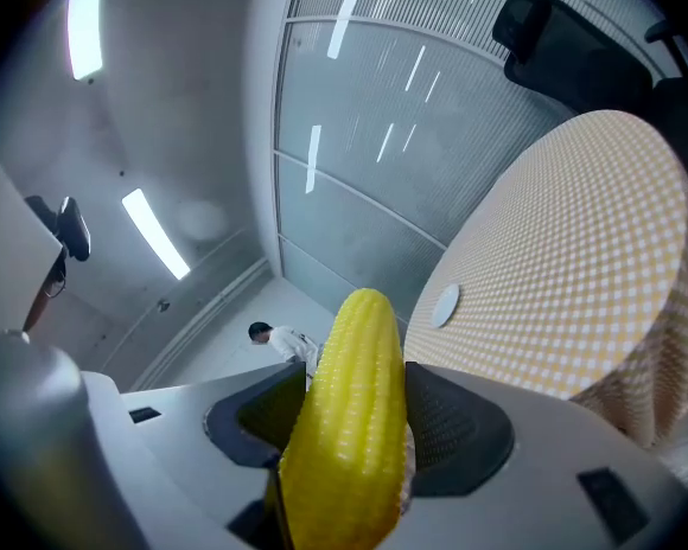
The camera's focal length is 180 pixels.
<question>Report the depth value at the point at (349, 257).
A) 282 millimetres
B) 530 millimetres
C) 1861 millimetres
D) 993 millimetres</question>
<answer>C</answer>
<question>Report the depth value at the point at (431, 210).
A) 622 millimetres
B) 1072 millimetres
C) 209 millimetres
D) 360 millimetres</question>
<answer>B</answer>
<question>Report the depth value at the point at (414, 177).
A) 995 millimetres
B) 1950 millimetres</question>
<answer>A</answer>
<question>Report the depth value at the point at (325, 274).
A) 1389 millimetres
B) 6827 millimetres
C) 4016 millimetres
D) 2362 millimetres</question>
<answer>D</answer>
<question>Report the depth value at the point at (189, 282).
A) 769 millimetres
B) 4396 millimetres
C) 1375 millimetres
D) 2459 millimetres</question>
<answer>D</answer>
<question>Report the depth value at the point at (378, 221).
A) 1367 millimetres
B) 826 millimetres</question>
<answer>A</answer>
